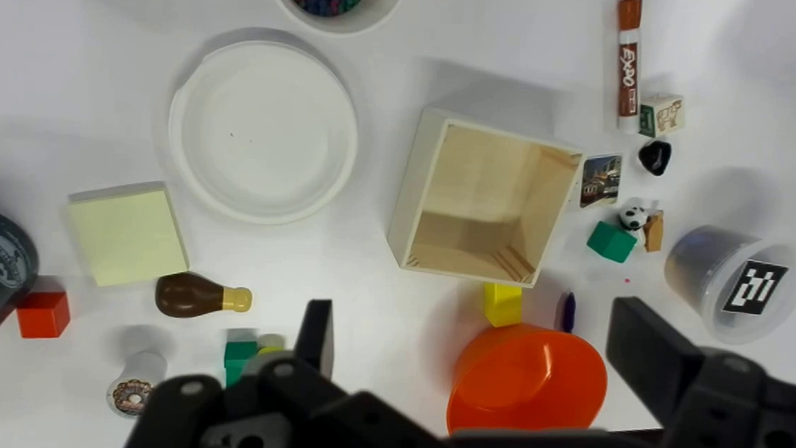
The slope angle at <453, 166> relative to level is 5°.
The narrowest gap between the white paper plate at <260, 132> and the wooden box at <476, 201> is 4.6 centimeters.
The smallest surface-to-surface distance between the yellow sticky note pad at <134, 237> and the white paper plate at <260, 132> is 2.1 centimeters.
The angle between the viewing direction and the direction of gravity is 26°.
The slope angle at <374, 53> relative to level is 0°.
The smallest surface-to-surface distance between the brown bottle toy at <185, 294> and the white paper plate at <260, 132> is 6.7 centimeters.
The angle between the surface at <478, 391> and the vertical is 90°.
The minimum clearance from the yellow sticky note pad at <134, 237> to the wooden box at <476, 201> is 17.8 centimeters.
